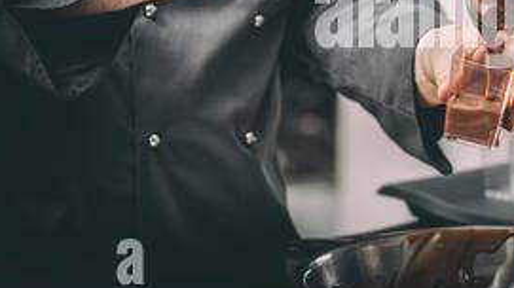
Give the true size of the glass dessert cup at (x=478, y=95) along its longest axis.

0.057 metres

I'm about to grab the glass dessert cup at (x=478, y=95). How wide is it?

0.035 metres

